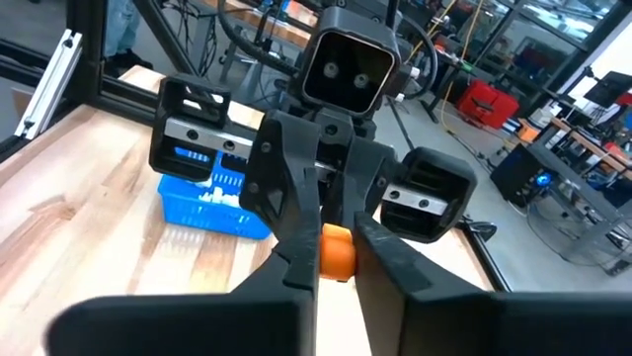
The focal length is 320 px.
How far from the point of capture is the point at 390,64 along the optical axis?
17.9cm

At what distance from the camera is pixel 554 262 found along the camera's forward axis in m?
2.582

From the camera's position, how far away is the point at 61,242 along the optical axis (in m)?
0.316

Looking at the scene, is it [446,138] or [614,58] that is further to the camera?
[614,58]

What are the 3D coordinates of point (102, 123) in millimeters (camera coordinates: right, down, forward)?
(-311, -78, 471)

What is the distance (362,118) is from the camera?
20.2cm

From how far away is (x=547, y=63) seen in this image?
446.4 cm

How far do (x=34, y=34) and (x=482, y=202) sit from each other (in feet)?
11.929

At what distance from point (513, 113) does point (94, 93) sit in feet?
18.149

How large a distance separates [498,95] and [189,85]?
5414 millimetres

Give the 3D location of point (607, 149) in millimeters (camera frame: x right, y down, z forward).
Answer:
(2575, -229, 2795)

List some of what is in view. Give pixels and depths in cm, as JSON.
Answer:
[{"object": "trinket", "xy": [337, 259], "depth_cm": 9.7}]

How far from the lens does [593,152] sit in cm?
281.4

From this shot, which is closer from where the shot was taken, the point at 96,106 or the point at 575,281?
the point at 96,106

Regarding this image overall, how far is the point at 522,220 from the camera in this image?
296.5 centimetres

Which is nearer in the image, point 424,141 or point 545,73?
point 424,141

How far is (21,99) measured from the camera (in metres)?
0.441

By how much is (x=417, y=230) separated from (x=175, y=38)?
420mm
